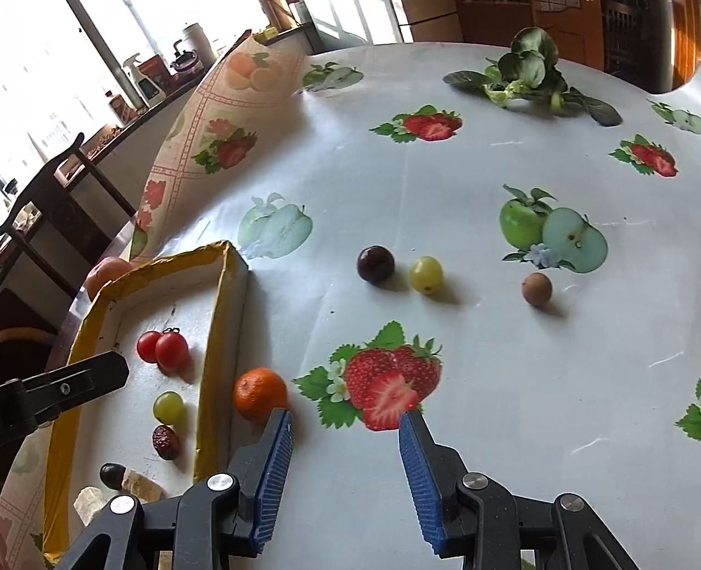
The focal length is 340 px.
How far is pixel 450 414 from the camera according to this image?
0.177 m

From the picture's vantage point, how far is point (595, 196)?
23.3 centimetres

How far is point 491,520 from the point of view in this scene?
0.185 ft

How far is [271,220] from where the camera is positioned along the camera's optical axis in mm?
332

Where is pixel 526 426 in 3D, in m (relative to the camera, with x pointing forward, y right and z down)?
(0.157, 0.099, 0.075)

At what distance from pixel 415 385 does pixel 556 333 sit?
99 millimetres

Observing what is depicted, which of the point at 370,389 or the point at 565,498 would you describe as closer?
the point at 565,498

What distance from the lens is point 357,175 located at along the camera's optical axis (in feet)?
1.038

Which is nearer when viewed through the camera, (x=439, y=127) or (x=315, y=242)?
(x=315, y=242)

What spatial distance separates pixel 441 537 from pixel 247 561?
0.527 feet

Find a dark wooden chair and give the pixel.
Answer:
(54,194)

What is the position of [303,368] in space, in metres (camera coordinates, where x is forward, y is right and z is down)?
(0.226, -0.033, 0.057)

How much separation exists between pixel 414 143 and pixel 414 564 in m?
0.342

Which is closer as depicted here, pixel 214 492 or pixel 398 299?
pixel 214 492

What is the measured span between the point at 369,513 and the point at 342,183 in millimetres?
277

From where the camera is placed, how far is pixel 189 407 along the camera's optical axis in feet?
0.748

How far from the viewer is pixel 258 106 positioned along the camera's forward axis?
1.417 feet

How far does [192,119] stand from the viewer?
0.392 meters
